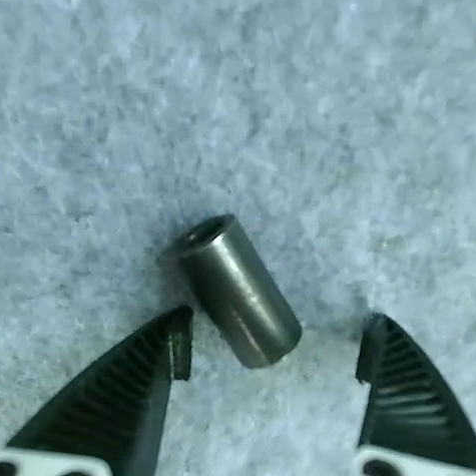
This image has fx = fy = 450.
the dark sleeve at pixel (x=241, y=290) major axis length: 4 centimeters
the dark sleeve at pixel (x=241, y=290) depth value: 10 centimeters
